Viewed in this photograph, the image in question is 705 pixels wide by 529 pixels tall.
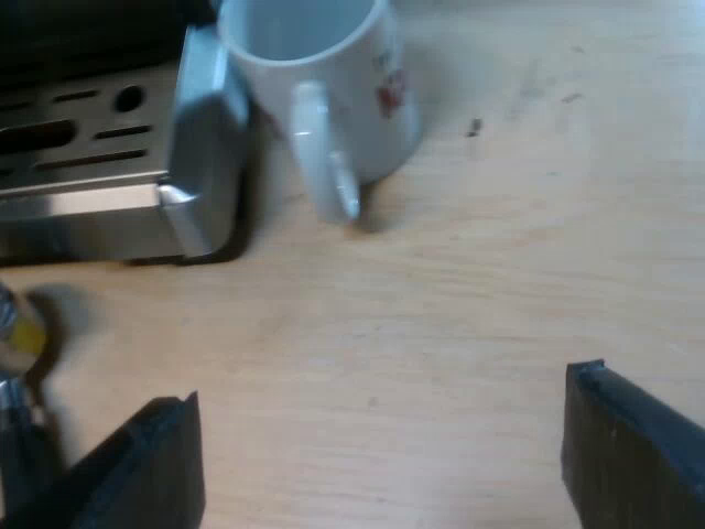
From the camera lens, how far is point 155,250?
0.360 m

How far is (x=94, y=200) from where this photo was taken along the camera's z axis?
338 mm

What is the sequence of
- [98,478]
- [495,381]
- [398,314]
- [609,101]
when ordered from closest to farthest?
1. [98,478]
2. [495,381]
3. [398,314]
4. [609,101]

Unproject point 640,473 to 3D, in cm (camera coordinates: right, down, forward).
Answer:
(3.7, 2.6, 8.9)

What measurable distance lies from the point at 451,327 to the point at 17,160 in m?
0.245

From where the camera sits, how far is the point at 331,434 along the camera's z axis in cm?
31.2

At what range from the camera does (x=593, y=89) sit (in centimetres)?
37.4

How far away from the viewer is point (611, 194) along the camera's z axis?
1.116ft

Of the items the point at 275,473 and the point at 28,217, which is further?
the point at 28,217

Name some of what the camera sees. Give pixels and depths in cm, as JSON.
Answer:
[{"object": "table", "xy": [463, 309], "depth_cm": 32.7}, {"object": "white mug", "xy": [320, 66], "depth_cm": 29.8}]

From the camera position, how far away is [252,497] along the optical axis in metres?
0.306

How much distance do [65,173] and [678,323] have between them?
305 millimetres

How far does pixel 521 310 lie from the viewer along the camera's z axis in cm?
32.0

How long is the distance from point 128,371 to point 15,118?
15.7cm

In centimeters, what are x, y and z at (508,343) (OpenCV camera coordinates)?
(6.8, 3.1, 31.4)

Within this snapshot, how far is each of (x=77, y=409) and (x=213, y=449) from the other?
8.1cm

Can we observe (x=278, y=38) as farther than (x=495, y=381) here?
Yes

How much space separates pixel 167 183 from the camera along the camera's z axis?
1.087ft
